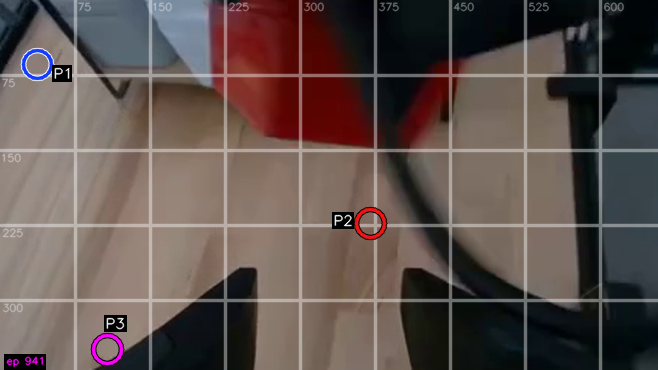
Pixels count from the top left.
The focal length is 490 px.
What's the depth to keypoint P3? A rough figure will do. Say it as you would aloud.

four hundred forty-two millimetres

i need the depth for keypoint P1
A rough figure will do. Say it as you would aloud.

six hundred sixty-three millimetres

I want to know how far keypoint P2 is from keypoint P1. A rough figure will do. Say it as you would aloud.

five hundred twenty-six millimetres

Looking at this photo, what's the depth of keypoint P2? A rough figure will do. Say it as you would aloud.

four hundred seventy-three millimetres

